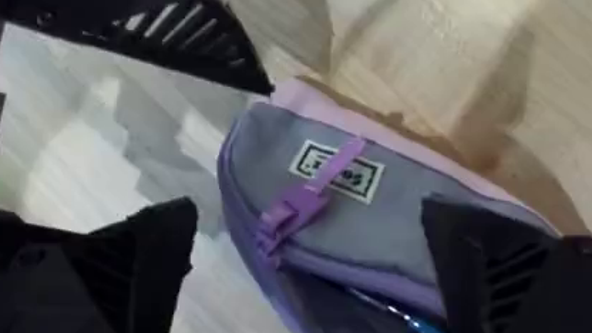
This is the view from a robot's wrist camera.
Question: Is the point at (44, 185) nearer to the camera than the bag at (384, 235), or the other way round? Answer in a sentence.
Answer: In this photo, of the bag at (384, 235) and the point at (44, 185), the one closer to the camera is the bag at (384, 235).

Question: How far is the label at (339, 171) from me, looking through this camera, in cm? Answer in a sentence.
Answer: The distance from the camera to the label at (339, 171) is 22.8cm.

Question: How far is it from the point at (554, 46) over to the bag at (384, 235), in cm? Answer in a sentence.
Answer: Going straight from the point at (554, 46) to the bag at (384, 235) covers 11.9cm.

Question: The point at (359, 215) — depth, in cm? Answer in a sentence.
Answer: Measured from the camera, the point at (359, 215) is 21.7cm away.

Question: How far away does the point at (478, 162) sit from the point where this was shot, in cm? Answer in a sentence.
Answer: The point at (478, 162) lies at roughly 26.3cm from the camera.

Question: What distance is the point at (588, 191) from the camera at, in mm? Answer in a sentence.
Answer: From the lens, the point at (588, 191) is about 249mm away.

